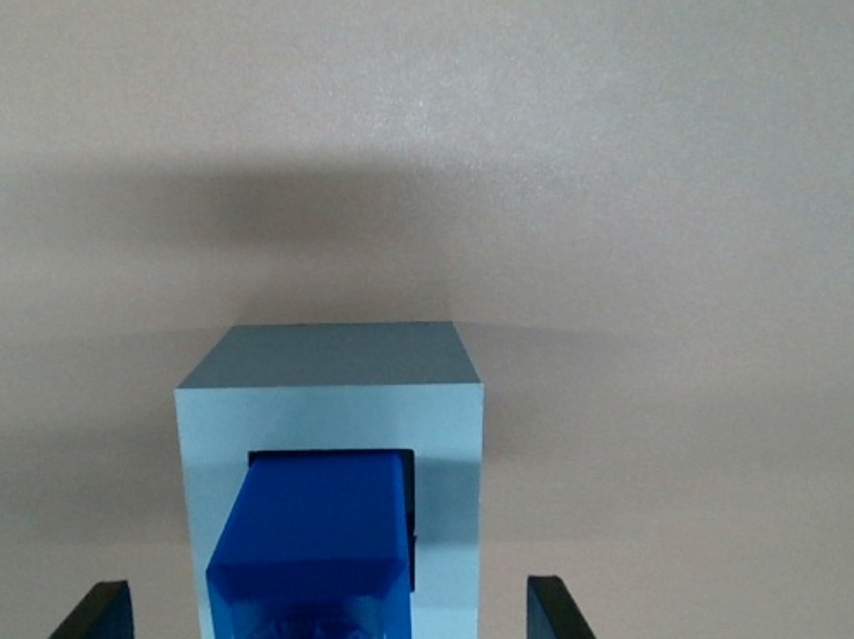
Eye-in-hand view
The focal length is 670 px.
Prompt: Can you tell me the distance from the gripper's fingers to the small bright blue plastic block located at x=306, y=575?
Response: roughly 1 centimeter

